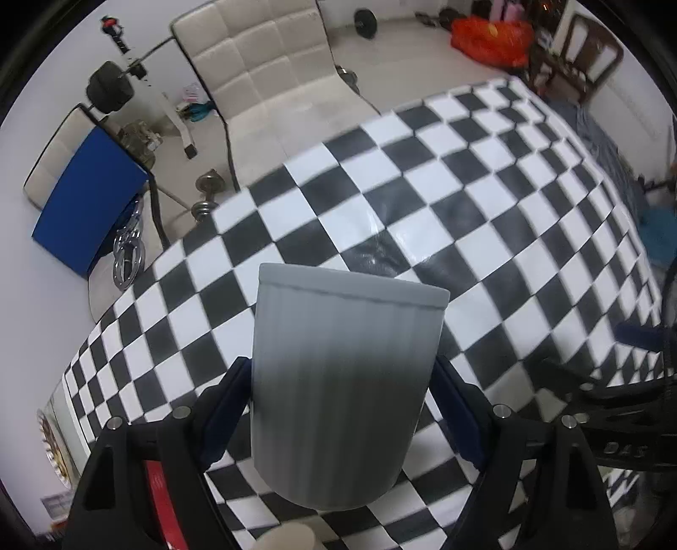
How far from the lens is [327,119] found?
0.644 m

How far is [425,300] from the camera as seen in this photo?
0.269 ft

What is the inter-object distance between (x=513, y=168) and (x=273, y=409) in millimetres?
332

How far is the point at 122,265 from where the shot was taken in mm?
624

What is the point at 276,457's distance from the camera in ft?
0.276

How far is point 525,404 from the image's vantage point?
7.35 inches

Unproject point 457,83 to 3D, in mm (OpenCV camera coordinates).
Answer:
(756, -1313, 1157)

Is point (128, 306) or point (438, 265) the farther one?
point (128, 306)

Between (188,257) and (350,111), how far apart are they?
651mm

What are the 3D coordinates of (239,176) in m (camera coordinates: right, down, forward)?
(-0.275, -0.304, 0.631)

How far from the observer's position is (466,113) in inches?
10.08

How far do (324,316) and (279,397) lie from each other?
0.111 feet

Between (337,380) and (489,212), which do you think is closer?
(337,380)

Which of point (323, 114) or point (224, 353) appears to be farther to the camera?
point (323, 114)

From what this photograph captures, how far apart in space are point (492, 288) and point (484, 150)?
16.8cm

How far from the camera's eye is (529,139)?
0.241 metres

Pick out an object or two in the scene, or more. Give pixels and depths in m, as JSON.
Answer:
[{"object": "grey cup", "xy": [343, 389], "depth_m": 0.078}]

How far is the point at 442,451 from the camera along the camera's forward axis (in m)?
0.191
